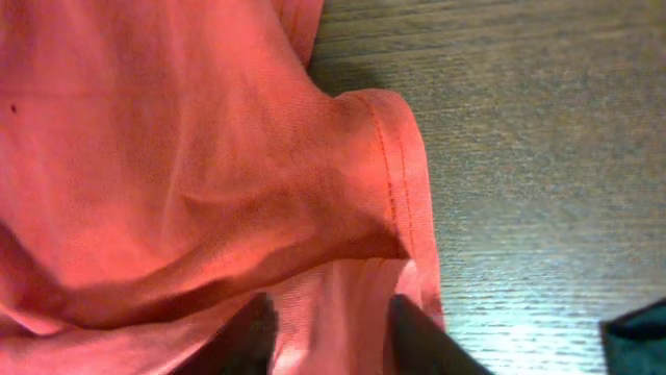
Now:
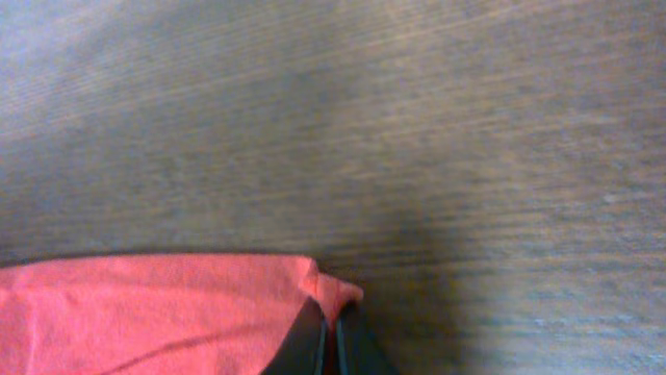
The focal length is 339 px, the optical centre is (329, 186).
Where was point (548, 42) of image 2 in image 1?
out of view
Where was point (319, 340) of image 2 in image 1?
on the gripper
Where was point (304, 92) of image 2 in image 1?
out of view
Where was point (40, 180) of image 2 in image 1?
out of view
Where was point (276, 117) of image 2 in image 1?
out of view
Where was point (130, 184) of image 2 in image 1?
out of view
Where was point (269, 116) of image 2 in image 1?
out of view
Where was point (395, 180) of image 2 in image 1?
out of view
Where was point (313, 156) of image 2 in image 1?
out of view
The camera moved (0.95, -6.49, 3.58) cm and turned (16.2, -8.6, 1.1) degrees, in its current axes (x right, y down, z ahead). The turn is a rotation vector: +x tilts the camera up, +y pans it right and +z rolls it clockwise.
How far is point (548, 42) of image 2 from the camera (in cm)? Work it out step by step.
Match in image 1: out of view, so can't triangulate
Depth: about 10.2 cm
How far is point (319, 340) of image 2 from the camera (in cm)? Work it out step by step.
Match in image 1: it moves with the camera, so can't triangulate
Depth: about 6.6 cm
